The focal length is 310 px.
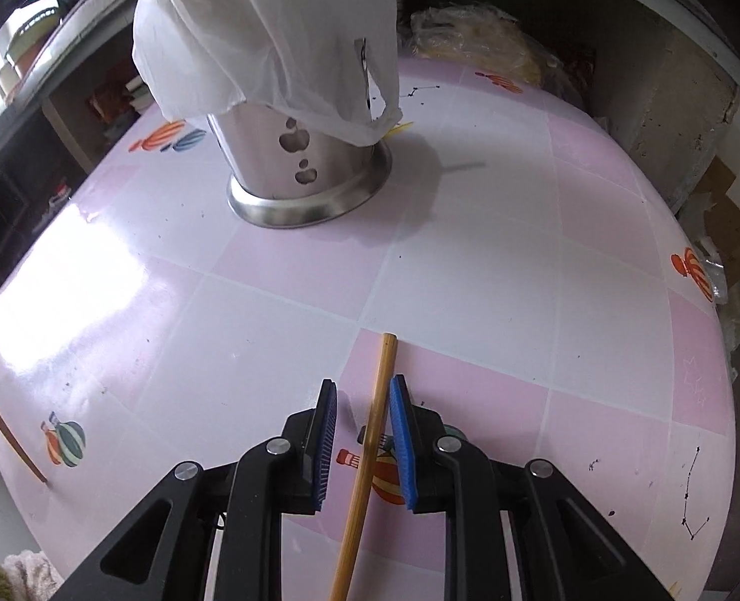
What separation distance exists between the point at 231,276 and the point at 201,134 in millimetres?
211

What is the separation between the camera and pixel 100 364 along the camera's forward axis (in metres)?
0.140

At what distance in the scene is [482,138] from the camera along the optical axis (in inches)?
8.46

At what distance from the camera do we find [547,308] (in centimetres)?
14.4

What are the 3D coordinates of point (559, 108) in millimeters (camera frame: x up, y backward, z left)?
(225, -254, -221)

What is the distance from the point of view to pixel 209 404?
0.130 meters

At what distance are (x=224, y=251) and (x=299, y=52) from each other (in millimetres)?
125

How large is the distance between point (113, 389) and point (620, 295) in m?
0.319

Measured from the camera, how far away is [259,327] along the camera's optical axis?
148 millimetres

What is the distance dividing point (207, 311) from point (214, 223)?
0.227ft

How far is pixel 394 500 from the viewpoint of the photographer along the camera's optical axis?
0.108 m

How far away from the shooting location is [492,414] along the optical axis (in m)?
0.122

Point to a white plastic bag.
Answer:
[263,49]

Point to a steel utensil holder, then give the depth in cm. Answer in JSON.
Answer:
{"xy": [309, 182], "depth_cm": 16.3}

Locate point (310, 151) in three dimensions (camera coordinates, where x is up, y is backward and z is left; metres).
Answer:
(0.077, -0.144, 0.030)

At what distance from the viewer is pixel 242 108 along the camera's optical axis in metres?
0.113

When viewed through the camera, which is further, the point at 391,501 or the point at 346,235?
the point at 346,235

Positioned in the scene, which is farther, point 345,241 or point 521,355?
point 345,241

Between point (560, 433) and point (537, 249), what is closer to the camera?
point (560, 433)
